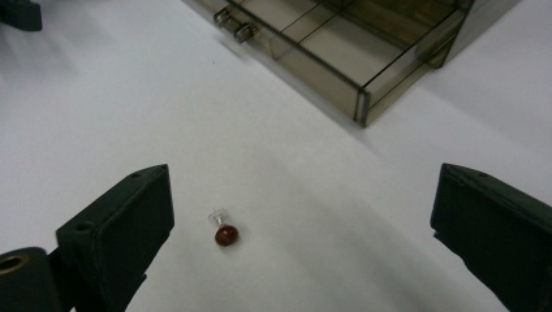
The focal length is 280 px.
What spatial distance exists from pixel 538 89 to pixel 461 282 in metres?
0.12

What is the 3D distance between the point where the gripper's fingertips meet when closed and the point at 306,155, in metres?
0.05

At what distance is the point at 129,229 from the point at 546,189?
172 mm

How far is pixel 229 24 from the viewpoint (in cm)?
19.8

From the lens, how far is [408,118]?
159mm

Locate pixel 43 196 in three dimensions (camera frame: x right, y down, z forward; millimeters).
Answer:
(-139, 25, 168)

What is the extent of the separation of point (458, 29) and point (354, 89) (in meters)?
0.07

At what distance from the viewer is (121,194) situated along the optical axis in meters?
0.07

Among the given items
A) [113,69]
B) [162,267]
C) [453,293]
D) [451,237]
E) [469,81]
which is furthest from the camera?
[113,69]

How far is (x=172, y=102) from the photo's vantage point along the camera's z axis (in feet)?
0.63

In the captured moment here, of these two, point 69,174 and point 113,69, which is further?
point 113,69

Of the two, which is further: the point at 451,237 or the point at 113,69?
the point at 113,69

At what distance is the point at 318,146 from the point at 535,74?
13.2cm

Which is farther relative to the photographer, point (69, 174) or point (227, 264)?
point (69, 174)

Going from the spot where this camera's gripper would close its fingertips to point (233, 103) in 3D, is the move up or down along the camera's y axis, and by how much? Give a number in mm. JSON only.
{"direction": "up", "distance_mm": 40}

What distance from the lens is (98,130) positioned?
0.617 ft

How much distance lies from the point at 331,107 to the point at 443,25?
0.232ft

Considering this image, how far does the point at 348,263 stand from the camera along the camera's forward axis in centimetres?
12.7

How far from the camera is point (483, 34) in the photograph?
0.597 feet

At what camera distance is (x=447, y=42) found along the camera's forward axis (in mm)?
155

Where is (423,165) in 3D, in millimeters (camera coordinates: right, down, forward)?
(76, 5, 144)

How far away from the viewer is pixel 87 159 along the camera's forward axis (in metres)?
0.18

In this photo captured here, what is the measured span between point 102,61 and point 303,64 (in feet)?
0.55

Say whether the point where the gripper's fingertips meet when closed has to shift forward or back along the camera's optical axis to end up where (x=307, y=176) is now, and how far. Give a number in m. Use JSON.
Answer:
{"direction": "forward", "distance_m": 0.038}

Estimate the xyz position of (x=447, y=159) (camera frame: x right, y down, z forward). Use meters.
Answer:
(0.088, 0.002, 0.145)

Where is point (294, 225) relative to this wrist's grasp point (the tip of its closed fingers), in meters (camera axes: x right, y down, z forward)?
(0.001, 0.028, 0.026)

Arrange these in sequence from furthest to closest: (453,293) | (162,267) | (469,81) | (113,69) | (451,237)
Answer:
(113,69), (469,81), (162,267), (453,293), (451,237)
